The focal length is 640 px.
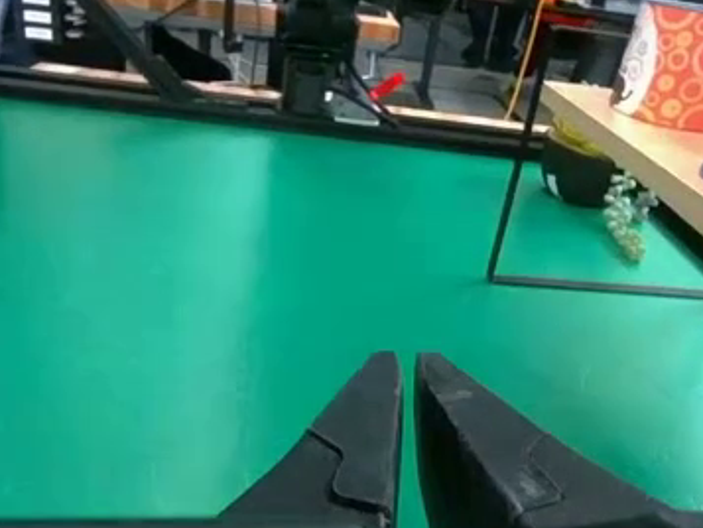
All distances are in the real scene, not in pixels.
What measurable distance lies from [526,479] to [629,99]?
1.152ft

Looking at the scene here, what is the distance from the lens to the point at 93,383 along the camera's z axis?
0.317 m

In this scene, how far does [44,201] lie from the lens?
0.498 m

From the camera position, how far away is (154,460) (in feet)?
0.909

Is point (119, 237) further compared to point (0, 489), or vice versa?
point (119, 237)

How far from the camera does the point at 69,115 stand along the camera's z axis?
0.702 meters

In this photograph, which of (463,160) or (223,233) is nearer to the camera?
(223,233)

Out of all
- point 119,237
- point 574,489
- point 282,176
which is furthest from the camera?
point 282,176

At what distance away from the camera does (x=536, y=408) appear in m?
0.343

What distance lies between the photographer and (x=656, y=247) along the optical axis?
22.75 inches

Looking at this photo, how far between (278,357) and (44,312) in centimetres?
13.7

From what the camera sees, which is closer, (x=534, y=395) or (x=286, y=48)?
(x=534, y=395)

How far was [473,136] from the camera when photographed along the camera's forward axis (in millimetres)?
789

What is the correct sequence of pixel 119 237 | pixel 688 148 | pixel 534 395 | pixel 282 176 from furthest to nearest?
pixel 282 176, pixel 119 237, pixel 534 395, pixel 688 148

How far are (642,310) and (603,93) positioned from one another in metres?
0.158

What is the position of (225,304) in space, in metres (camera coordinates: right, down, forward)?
(-0.078, 0.025, 0.398)

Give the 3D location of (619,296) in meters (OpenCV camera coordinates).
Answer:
(0.201, 0.024, 0.476)

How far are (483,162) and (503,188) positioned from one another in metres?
0.088

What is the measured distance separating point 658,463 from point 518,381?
0.083 meters

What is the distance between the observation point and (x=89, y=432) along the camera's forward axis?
0.942ft

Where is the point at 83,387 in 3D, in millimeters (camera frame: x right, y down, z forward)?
(-131, 60, 313)

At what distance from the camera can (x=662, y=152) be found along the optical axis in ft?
0.980

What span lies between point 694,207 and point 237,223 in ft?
1.113
